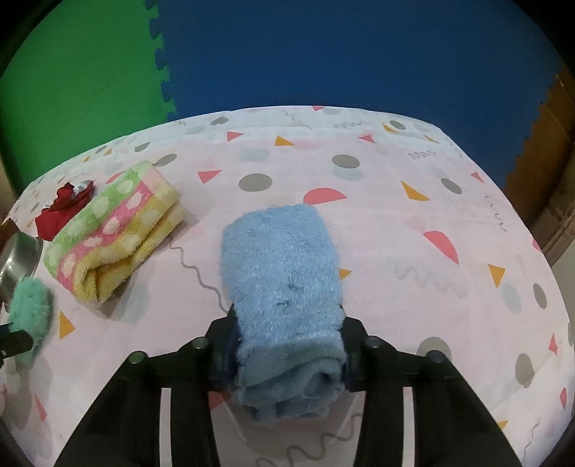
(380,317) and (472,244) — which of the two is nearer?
(380,317)

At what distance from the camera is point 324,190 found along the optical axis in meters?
0.19

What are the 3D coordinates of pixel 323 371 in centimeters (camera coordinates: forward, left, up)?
(7.1, -1.4, -4.7)

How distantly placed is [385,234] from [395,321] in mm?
70

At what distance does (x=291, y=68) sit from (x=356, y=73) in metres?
0.12

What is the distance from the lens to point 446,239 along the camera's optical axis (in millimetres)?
156

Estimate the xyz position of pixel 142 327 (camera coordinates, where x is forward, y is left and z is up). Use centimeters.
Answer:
(11.2, 9.2, -5.3)

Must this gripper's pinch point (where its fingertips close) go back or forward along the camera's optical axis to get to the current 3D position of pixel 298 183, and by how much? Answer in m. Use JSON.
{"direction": "forward", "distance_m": 0.068}

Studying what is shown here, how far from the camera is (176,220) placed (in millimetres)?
152

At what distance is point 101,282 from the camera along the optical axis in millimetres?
111

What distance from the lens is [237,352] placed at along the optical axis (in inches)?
3.04

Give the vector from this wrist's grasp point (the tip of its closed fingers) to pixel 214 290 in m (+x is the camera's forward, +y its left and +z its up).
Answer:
(0.002, 0.046, 0.007)

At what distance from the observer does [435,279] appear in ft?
0.43

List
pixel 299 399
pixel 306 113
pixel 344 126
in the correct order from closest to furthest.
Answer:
pixel 299 399
pixel 344 126
pixel 306 113

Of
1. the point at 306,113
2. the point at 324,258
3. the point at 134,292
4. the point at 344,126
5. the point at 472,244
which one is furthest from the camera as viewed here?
the point at 306,113

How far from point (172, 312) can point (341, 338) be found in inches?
3.99

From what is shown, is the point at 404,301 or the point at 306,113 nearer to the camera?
the point at 404,301

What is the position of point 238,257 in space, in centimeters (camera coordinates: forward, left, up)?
(11.0, 2.4, -0.7)

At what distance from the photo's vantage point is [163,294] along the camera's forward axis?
0.13 meters

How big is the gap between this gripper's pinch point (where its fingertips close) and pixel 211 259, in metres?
0.06

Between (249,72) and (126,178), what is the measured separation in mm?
308

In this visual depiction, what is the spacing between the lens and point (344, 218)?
16.7cm

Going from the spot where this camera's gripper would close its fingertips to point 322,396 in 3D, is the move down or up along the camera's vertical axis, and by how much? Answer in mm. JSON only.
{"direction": "down", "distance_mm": 25}

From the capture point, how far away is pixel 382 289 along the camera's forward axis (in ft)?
0.43

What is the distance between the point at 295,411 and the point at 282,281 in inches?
2.29

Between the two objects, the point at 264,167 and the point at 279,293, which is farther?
the point at 264,167

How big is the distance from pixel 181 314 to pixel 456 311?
18.3 centimetres
